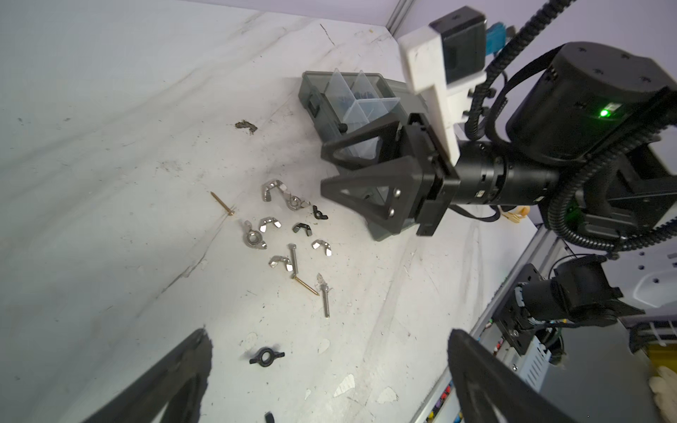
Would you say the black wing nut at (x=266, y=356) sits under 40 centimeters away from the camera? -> yes
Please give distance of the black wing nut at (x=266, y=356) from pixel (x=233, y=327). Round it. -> That's roughly 5 centimeters.
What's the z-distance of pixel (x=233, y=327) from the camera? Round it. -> Approximately 25 centimeters.
